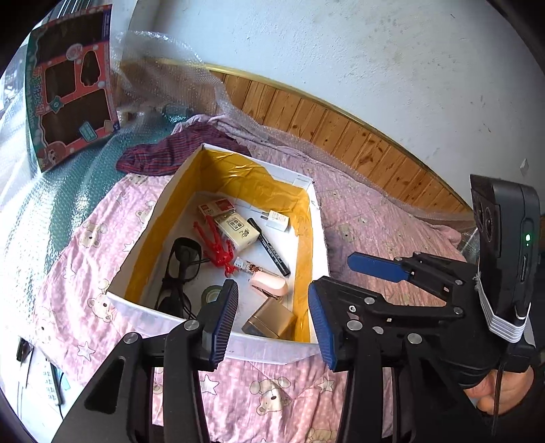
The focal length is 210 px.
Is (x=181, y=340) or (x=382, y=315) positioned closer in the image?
(x=181, y=340)

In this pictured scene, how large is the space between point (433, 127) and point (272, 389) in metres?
0.94

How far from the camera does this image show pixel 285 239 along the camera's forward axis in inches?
16.99

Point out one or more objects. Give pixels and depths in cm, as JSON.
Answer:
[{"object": "black marker", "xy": [268, 246], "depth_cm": 38.5}, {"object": "plaid cloth", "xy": [163, 153], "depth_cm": 42.4}, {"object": "wood-panelled wall", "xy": [340, 136], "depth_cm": 67.6}, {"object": "white cardboard box", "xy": [258, 351], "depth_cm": 19.4}, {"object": "pink stapler", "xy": [268, 284], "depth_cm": 30.6}]

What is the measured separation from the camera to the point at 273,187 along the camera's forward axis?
410 mm

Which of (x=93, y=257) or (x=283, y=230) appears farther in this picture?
(x=283, y=230)

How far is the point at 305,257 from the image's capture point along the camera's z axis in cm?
33.1

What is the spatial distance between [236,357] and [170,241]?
0.20 metres

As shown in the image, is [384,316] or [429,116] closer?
[384,316]

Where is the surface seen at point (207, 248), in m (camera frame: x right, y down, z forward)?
(-0.110, 0.030, 0.345)

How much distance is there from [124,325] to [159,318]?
13.6 cm

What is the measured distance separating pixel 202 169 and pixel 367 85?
23.92 inches

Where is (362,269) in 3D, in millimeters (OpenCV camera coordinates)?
(83, 35, 177)

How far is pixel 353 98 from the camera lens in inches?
22.69

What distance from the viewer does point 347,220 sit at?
1.872 ft

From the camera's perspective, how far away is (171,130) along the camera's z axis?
1.939ft

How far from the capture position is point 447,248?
75.2 centimetres

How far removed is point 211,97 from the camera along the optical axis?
59.2cm
